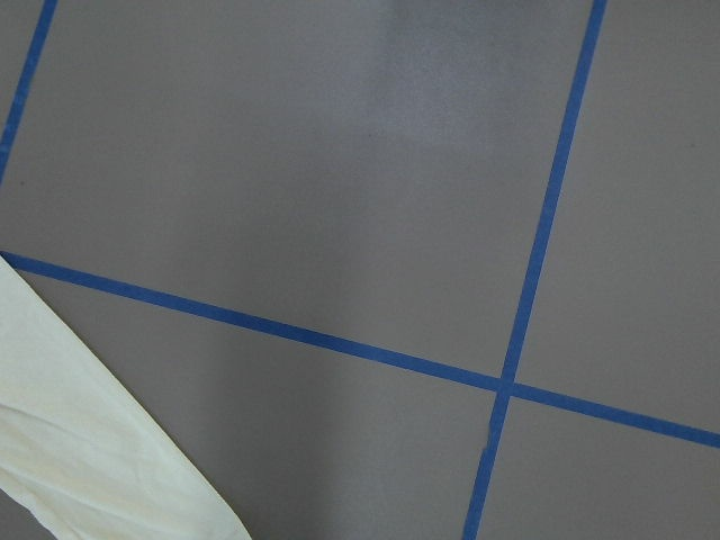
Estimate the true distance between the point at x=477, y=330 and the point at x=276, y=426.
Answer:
about 16.1 centimetres
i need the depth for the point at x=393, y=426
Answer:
about 37.2 centimetres
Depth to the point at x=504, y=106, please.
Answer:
about 38.5 centimetres
